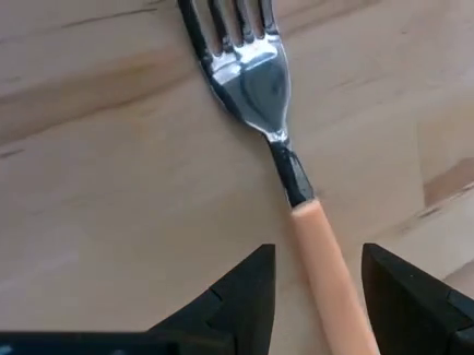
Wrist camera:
[INFO] the wooden handle @ x=345, y=322 lateral offset: 11 mm right
[INFO] fingertips → the fork @ x=246, y=67: 61 mm
[INFO] TCP vertical move in camera frame for the wooden handle @ x=345, y=322: down
